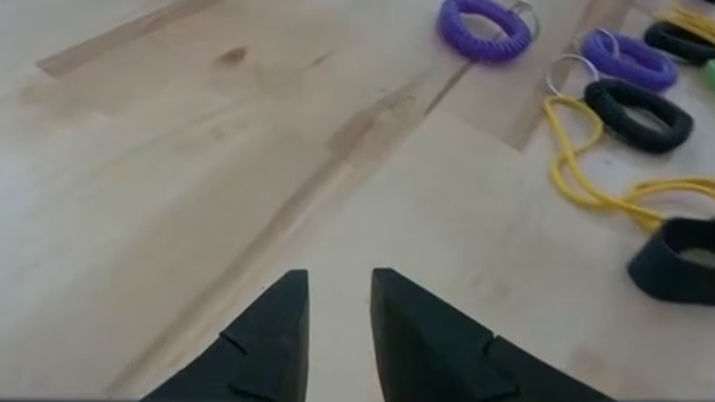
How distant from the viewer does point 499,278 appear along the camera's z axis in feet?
0.619

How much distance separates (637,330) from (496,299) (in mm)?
50

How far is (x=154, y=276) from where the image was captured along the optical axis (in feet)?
0.493

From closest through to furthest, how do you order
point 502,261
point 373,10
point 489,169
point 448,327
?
point 448,327, point 502,261, point 489,169, point 373,10

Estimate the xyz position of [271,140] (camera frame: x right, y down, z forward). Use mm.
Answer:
(-34, -23, 203)

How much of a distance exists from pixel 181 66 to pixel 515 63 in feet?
0.586

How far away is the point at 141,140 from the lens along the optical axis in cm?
18.4

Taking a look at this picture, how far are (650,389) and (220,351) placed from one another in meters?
0.157

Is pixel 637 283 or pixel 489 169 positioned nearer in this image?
pixel 637 283

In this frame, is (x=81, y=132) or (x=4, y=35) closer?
(x=81, y=132)

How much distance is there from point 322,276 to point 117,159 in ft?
0.266

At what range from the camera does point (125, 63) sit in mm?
209

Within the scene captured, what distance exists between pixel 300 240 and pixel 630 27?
1.011 ft

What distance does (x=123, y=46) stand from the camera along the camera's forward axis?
217mm

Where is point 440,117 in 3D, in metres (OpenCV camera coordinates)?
(0.036, -0.037, 0.244)

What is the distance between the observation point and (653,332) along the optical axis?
192 millimetres

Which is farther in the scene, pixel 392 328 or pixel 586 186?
pixel 586 186

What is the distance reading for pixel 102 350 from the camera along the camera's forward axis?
5.18 inches

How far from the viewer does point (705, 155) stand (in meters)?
0.282

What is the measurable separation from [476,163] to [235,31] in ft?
0.414

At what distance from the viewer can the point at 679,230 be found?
0.690 feet

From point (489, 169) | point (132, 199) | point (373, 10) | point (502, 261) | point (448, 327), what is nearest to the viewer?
point (448, 327)

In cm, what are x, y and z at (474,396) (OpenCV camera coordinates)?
(1.3, 2.2, 6.3)
